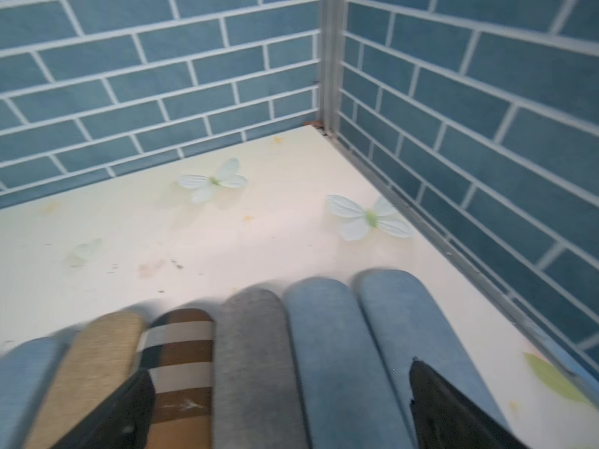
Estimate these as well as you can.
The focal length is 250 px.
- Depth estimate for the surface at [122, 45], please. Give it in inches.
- 13.5 in
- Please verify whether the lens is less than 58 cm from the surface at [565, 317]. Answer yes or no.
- yes
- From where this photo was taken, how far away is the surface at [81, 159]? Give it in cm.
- 40.9 cm
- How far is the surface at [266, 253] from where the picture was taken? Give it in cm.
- 30.7 cm
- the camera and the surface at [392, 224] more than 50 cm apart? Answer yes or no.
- no
